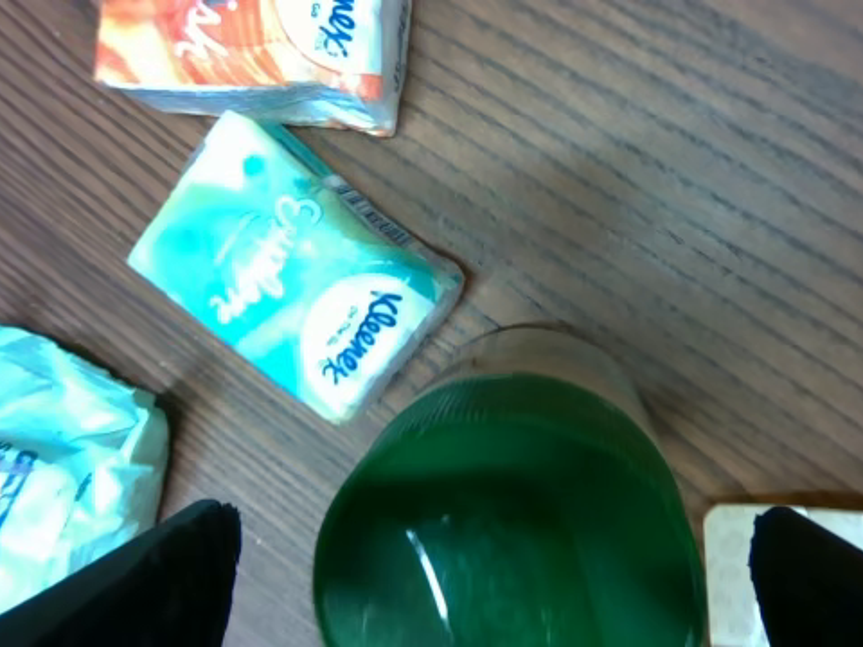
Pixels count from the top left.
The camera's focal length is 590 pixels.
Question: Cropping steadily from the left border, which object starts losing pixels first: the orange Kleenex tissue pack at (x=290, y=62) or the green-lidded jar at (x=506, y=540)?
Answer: the orange Kleenex tissue pack

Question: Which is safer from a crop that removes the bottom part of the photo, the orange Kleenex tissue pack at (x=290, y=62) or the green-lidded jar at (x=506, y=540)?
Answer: the orange Kleenex tissue pack

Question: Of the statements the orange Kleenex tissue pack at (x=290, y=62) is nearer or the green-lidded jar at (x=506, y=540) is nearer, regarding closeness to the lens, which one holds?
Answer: the green-lidded jar is nearer

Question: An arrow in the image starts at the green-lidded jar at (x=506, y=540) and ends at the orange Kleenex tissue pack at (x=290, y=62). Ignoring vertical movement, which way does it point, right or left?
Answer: left

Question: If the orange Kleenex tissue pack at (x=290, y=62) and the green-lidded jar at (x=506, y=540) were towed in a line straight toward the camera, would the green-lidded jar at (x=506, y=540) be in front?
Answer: yes

